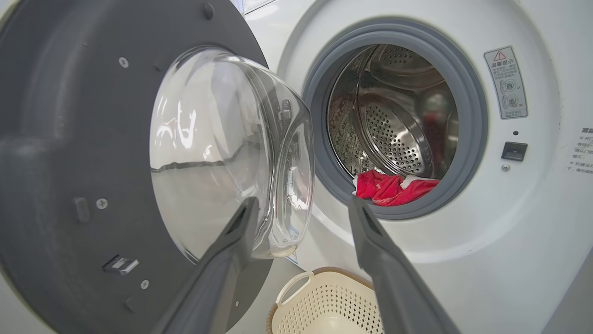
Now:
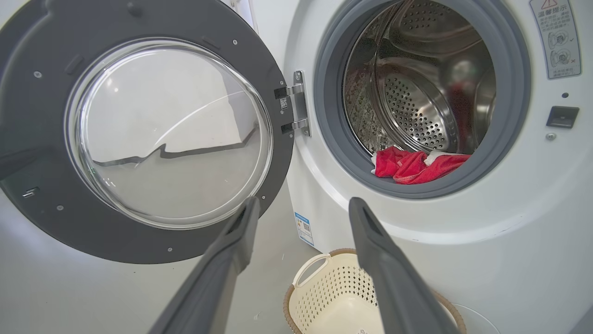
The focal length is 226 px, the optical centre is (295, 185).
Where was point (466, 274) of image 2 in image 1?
[439, 292]
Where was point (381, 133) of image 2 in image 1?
[363, 156]
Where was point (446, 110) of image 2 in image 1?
[421, 137]
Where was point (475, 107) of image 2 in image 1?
[446, 136]
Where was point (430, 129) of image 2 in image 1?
[407, 154]
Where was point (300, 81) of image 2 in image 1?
[287, 107]
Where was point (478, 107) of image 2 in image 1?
[449, 136]
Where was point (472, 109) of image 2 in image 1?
[444, 138]
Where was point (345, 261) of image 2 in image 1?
[328, 279]
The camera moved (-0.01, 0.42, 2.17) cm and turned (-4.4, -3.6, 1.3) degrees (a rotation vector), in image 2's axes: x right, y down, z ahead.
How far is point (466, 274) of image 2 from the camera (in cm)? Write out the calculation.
Same point in image 1: (439, 292)
Lens distortion: small
Without the rotation = (439, 292) rotated by (4.4, 3.6, -1.3) degrees = (457, 272)
Disparity in x = 457 − 466 = -9 px, too small to triangulate
Depth ≈ 35.9 cm
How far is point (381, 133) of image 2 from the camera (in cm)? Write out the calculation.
Same point in image 1: (363, 156)
Lens distortion: small
Without the rotation = (363, 156) rotated by (4.4, 3.6, -1.3) degrees = (379, 136)
Disparity in y = 136 − 133 = 3 px, too small to triangulate
Depth ≈ 73.7 cm
